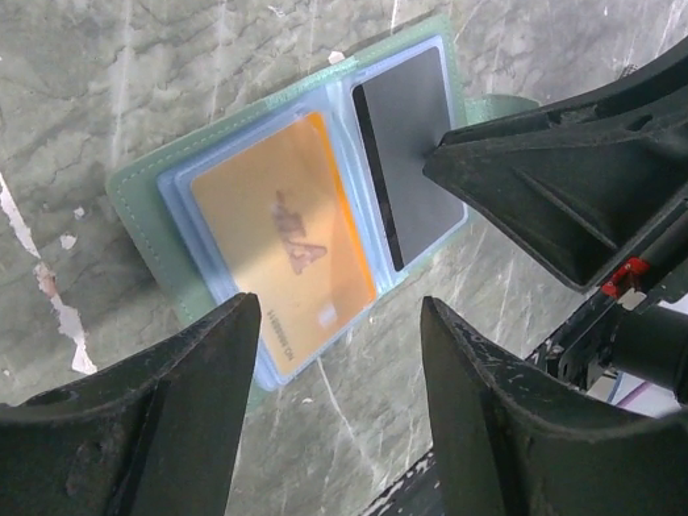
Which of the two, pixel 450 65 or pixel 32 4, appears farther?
pixel 450 65

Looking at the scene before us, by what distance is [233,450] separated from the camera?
129 mm

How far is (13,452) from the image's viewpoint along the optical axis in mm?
48

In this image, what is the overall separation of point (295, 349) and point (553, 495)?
0.151 m

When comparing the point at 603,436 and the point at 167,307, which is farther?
the point at 167,307

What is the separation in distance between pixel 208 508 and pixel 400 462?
0.653 ft

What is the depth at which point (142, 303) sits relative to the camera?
167 mm

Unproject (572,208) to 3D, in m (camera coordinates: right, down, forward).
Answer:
(0.084, -0.018, 0.186)

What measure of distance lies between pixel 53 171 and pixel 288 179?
7.0cm

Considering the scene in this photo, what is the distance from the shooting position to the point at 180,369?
92mm

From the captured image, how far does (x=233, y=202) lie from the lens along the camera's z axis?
164mm

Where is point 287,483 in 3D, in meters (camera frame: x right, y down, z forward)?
(-0.025, 0.100, 0.232)

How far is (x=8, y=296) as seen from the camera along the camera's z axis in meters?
0.141

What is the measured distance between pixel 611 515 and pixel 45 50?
0.154m

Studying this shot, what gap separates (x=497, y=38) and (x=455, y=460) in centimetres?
21.8

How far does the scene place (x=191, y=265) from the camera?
17.3 centimetres

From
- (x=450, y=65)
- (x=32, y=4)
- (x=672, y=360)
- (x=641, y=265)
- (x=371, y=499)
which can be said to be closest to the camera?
(x=32, y=4)

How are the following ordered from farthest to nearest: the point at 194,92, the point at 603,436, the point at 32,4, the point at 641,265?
the point at 641,265
the point at 194,92
the point at 32,4
the point at 603,436

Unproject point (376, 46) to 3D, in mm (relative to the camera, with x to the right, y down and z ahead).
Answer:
(13, -82, 197)

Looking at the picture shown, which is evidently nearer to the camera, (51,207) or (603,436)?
(603,436)

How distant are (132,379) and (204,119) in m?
0.102

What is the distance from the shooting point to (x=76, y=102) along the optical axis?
0.460ft

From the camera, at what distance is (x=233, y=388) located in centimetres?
12.6
